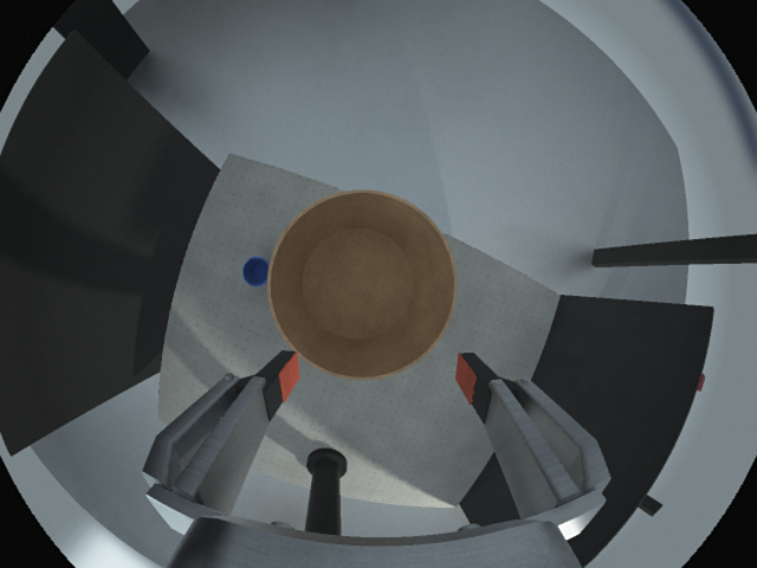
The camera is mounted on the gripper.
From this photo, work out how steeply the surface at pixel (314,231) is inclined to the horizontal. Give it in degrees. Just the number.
83
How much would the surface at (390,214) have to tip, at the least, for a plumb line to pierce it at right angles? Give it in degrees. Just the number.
85
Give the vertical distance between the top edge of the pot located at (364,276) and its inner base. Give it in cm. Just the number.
15.4
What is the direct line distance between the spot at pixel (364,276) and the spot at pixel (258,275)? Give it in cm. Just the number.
20.0
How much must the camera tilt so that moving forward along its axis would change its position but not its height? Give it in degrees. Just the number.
82
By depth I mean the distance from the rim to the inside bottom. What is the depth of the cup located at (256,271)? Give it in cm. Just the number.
4.2
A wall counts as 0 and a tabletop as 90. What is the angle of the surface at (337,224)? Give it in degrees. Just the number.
10
